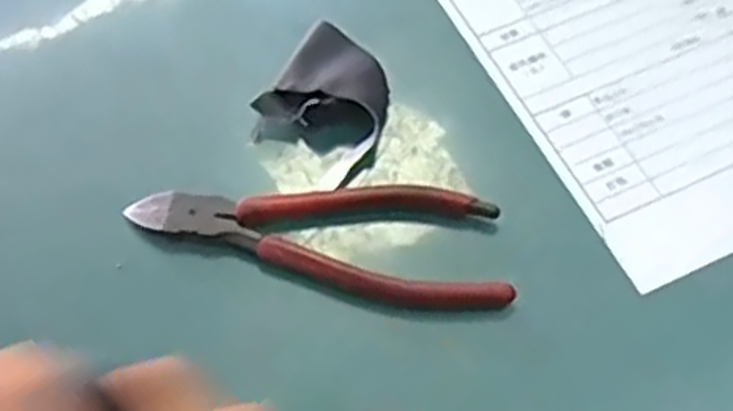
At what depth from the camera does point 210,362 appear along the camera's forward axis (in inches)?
14.62

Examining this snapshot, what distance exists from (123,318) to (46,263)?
0.138 ft

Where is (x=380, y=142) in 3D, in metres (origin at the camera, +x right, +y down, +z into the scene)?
(0.006, -0.028, 0.415)

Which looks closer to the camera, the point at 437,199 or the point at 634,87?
the point at 437,199

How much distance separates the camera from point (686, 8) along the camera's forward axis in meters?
0.46

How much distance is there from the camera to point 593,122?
0.42m

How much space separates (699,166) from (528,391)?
0.422 feet

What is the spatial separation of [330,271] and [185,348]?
68mm

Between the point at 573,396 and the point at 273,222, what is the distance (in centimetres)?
14.2

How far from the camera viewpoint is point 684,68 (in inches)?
17.09

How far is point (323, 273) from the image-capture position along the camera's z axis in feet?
1.22

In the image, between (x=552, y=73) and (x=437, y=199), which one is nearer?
(x=437, y=199)

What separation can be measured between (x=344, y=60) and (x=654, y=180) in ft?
0.48

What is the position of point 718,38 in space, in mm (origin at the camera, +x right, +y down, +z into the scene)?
(167, -79, 446)

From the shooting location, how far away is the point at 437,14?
0.45m

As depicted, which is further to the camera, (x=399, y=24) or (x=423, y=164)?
(x=399, y=24)

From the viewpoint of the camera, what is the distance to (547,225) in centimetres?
39.1

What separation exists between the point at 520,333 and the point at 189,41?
211mm

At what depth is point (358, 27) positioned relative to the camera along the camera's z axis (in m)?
0.45

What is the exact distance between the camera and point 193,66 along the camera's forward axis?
1.439 ft

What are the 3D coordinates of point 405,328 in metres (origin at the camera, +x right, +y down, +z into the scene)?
(0.016, 0.050, 0.372)
